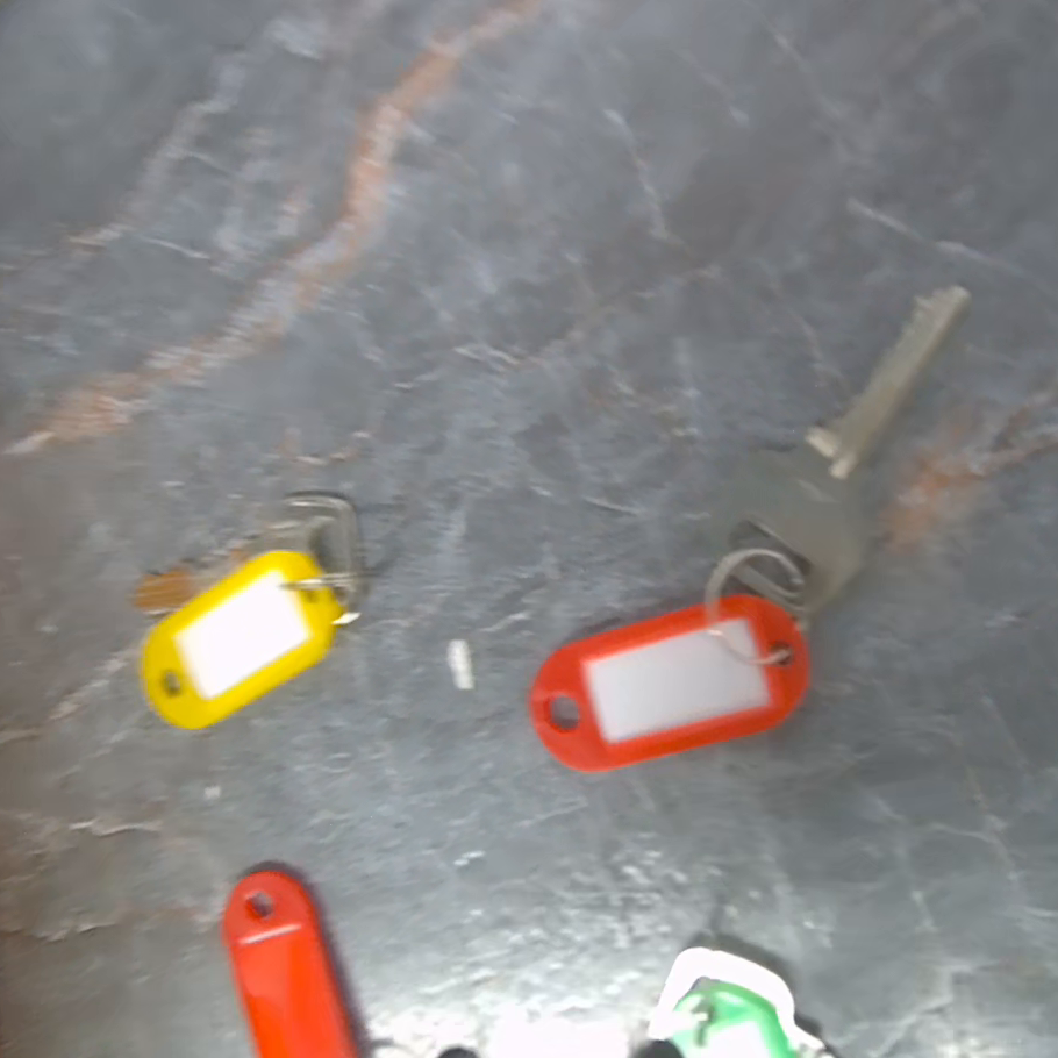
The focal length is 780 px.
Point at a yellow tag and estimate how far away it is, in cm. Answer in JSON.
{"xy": [243, 637], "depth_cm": 15.4}
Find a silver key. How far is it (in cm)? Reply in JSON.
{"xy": [793, 497], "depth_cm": 12.9}
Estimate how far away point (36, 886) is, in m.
0.176
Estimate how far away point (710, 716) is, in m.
0.133
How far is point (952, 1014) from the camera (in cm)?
12.9
